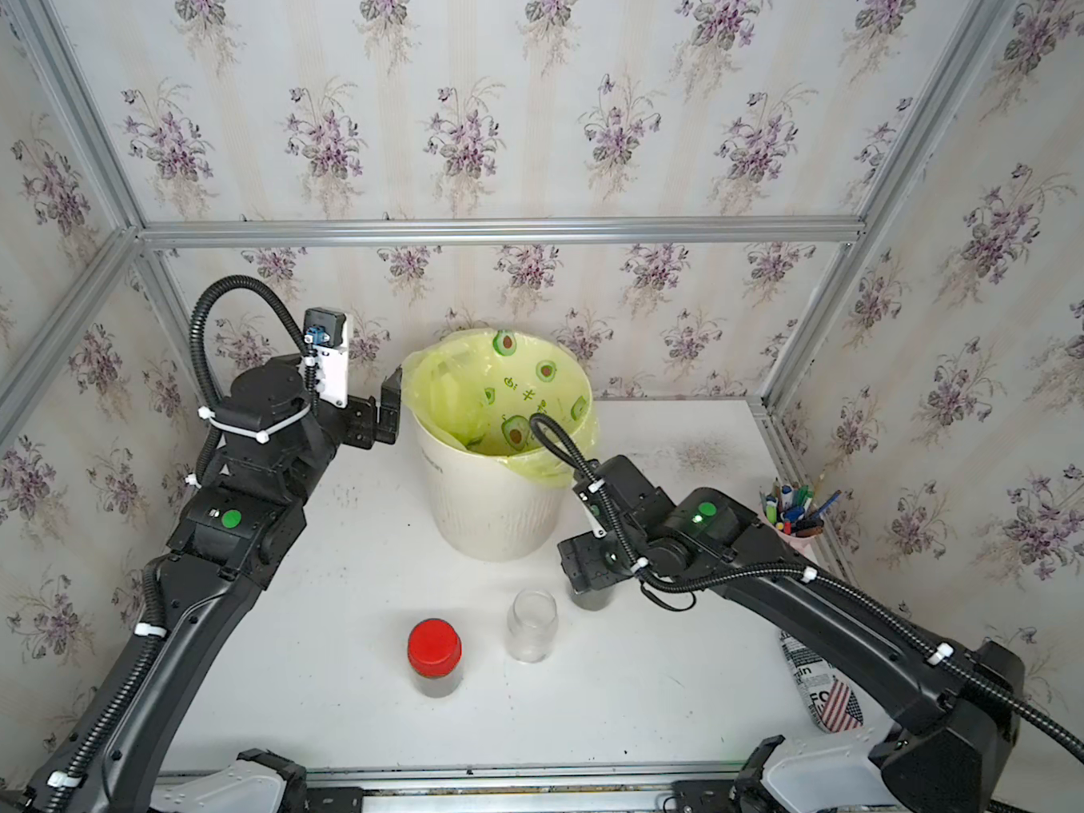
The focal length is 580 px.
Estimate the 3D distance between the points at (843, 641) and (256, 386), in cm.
50.1
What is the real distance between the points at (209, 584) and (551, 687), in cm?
58.1
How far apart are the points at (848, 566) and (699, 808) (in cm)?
54.4
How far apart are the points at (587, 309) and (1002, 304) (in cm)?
60.7
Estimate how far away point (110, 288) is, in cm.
85.8
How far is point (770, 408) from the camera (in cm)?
127.3
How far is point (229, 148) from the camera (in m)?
0.883
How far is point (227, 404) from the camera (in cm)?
44.9
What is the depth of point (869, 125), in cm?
88.0
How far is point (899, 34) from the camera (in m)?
0.790
